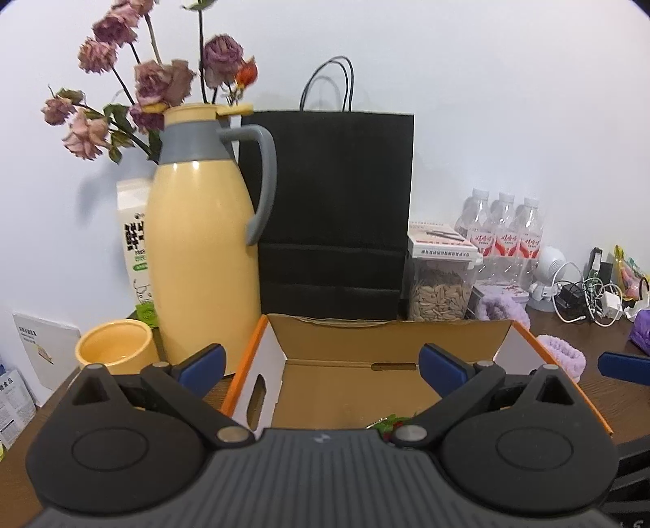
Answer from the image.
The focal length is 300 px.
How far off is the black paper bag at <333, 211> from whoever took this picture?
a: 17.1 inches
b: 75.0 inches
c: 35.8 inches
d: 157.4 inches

a

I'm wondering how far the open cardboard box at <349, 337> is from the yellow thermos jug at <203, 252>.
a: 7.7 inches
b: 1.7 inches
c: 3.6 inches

a

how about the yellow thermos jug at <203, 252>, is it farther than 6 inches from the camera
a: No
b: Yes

b

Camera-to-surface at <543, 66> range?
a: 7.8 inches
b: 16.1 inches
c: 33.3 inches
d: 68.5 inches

b

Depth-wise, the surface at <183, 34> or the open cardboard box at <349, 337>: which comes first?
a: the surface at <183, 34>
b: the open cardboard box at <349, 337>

b

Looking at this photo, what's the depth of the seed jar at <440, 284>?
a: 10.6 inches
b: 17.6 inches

b

